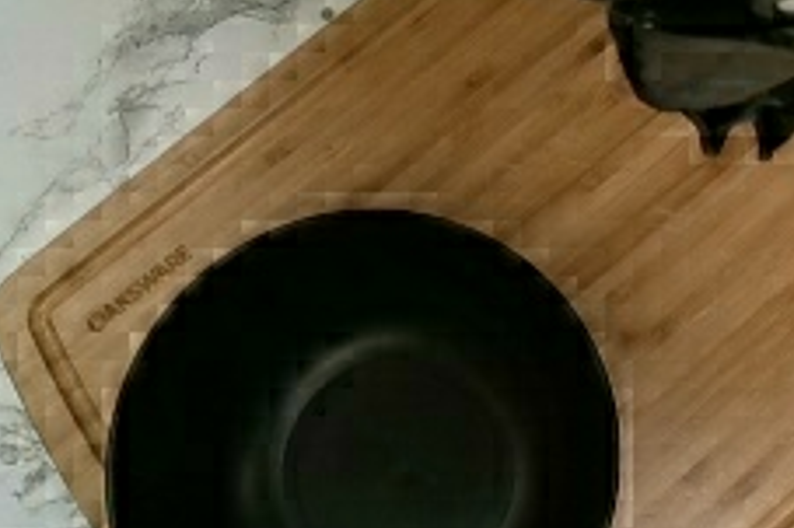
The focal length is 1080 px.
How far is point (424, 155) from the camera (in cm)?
45.0
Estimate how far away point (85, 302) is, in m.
0.438
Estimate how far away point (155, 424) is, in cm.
37.1
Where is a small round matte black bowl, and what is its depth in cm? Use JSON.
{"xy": [362, 445], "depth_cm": 42.0}
